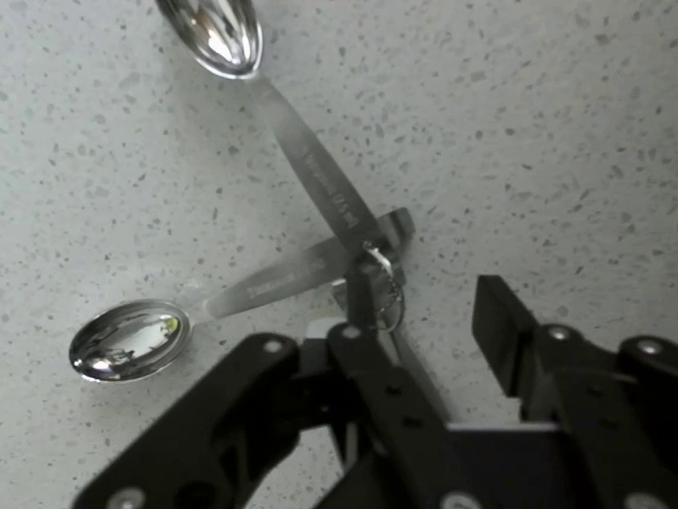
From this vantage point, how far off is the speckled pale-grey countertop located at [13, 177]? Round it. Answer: 20 centimeters.
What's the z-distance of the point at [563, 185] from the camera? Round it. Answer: 18 centimeters.
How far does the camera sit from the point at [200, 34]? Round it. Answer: 17 centimeters.
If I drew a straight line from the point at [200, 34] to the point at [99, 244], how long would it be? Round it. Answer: 9 centimeters.
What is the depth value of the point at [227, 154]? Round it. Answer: 19 centimeters.
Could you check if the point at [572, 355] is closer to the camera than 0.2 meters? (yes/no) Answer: Yes.
